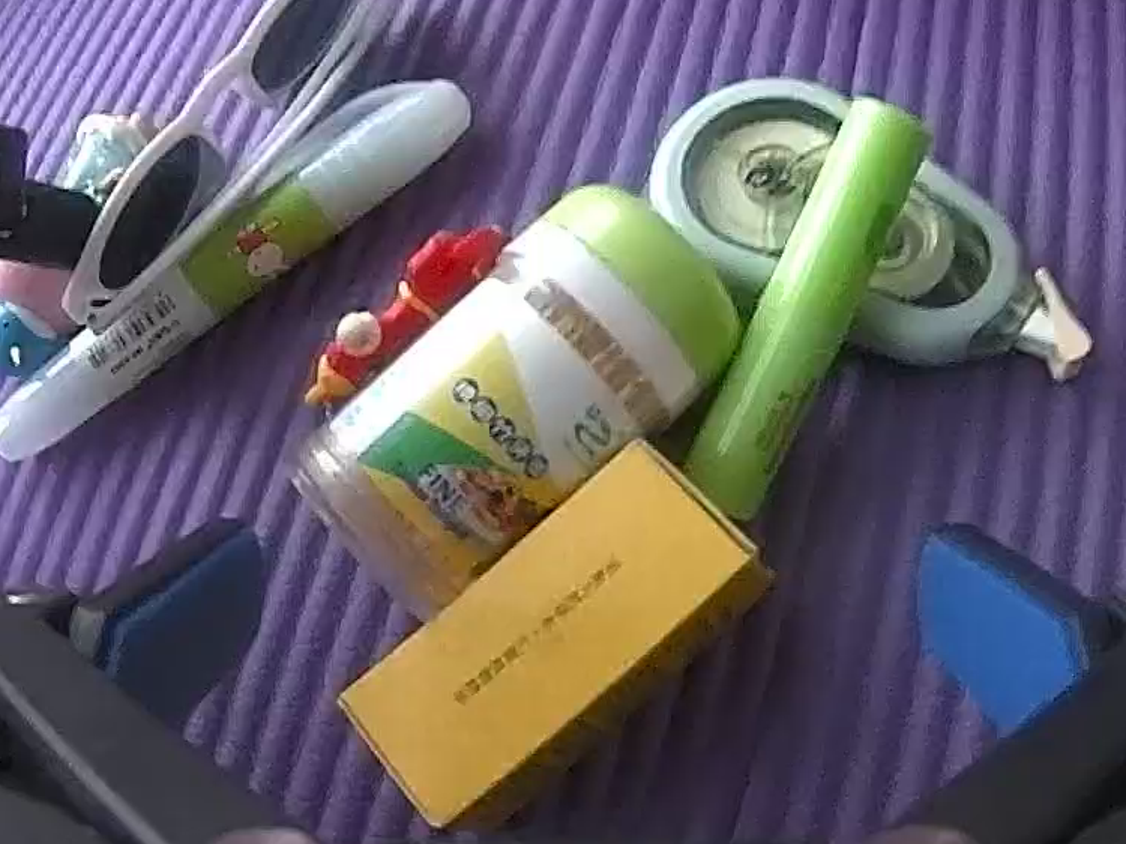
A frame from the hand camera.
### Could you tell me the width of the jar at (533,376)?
roughly 3.8 centimeters

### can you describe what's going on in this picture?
a bunch of small items are lying on a ridged purple surface, including a yellow box, a small bottle with a green cap, a green tube, a correction tape and white-framed sunglasses. there's also a white and green pen-shaped tube and a little red figure. two blue-padded gripper jaws are open at the bottom corners.

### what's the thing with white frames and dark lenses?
it's a pair of sunglasses.

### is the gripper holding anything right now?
no, nothing

